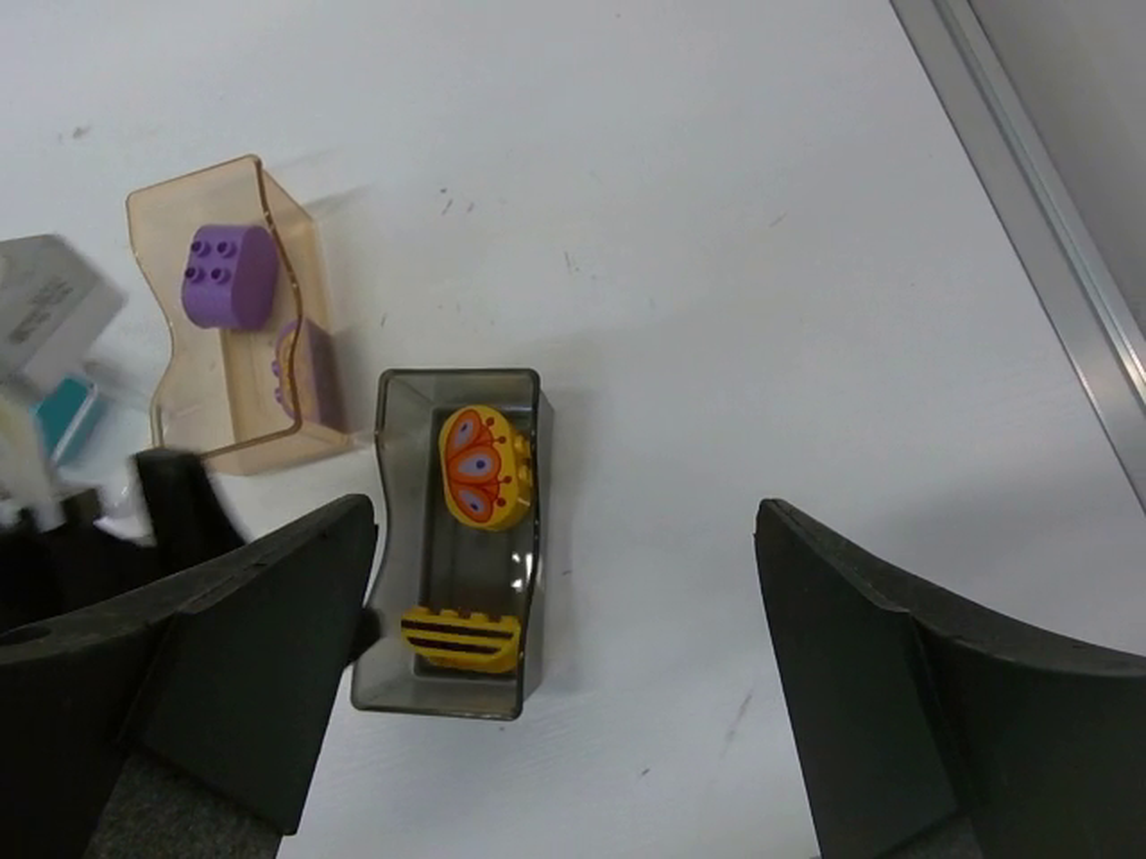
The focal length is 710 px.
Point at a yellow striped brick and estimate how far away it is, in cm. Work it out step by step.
Location: (459, 634)
Opposite edges: (401, 634), (517, 647)
Size in pixels = sqrt((517 - 401)^2 + (647 - 634)^2) = 117 px
Physical size ≈ 5.9 cm
Depth = focal length * physical size / size in pixels = 710 * 5.9 / 117 = 35.8 cm
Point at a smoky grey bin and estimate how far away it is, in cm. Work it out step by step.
Location: (475, 569)
Opposite edges: (387, 536), (544, 547)
Size in pixels = sqrt((544 - 387)^2 + (547 - 536)^2) = 157 px
Physical size ≈ 8.1 cm
Depth = focal length * physical size / size in pixels = 710 * 8.1 / 157 = 36.6 cm
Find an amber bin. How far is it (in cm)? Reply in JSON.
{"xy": [206, 385], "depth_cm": 42.7}
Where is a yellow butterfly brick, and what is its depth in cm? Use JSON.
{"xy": [484, 469], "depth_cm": 35.7}
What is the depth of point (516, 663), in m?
0.35
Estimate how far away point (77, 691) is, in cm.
6.5
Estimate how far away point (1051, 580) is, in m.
0.35
